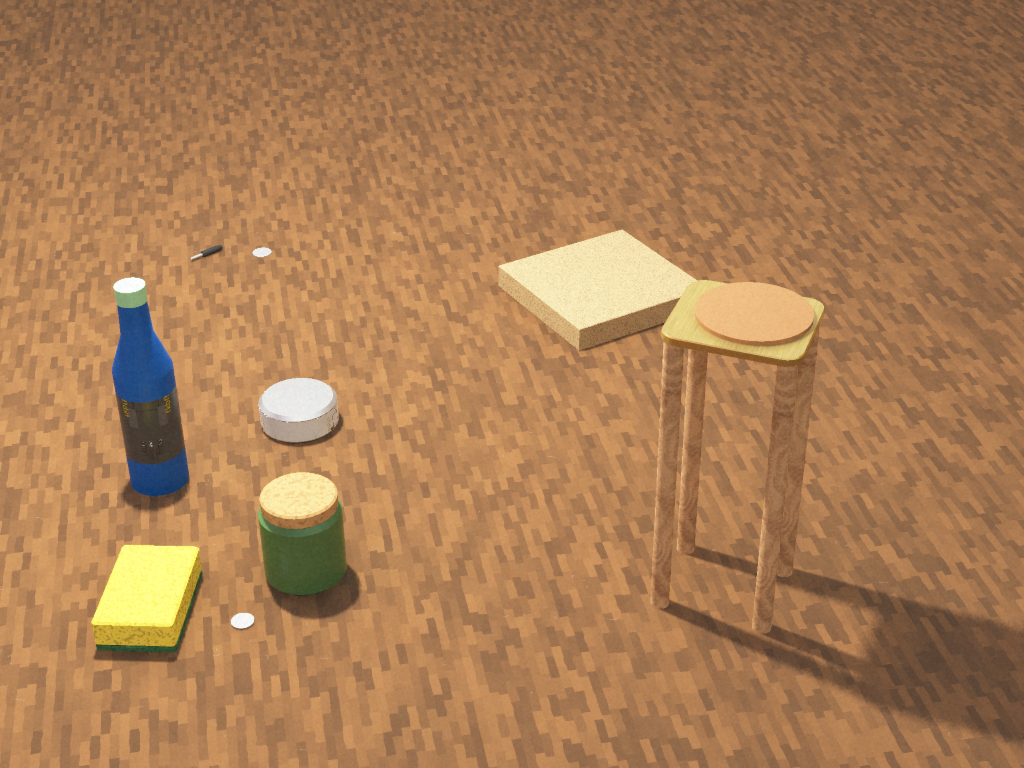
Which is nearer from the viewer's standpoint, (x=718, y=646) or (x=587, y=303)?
(x=718, y=646)

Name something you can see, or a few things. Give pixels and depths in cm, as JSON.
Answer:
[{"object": "box", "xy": [596, 288], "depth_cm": 192.3}, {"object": "coin", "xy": [242, 621], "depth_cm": 145.5}]

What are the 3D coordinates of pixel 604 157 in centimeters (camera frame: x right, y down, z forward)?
(13.6, -33.3, 231.7)

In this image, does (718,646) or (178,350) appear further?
(178,350)

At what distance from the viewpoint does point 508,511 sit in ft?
5.237

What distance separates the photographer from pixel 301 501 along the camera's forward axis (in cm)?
145.5

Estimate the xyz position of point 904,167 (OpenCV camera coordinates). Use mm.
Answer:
(567, -313, 2279)

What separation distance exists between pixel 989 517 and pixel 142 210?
3.992 ft

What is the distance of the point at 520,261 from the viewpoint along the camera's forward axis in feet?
6.506

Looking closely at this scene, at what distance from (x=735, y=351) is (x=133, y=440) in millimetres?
644

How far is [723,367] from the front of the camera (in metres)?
1.824

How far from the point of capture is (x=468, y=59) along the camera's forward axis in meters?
2.654

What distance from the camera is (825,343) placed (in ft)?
6.127

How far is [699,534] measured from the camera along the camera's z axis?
1.562 metres

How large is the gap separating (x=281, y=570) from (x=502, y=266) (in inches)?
24.81

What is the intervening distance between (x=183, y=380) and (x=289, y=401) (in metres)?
0.172

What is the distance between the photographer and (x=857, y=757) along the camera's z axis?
51.52 inches

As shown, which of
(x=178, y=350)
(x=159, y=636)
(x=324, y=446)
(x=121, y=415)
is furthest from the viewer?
(x=178, y=350)
